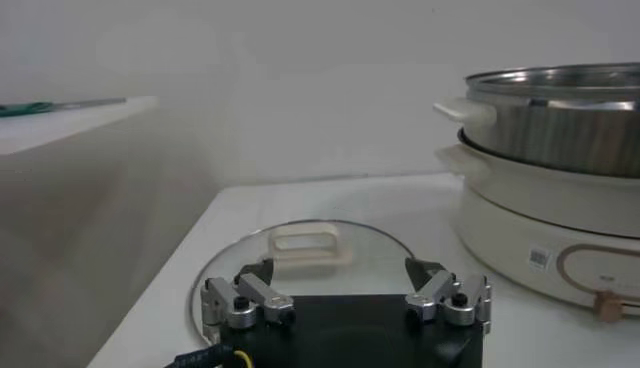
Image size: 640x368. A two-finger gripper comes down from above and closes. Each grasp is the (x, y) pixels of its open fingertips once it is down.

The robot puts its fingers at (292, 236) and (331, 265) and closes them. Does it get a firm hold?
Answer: Yes

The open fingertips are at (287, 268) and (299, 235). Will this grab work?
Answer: Yes

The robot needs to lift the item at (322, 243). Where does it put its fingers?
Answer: [[331, 267], [344, 237]]

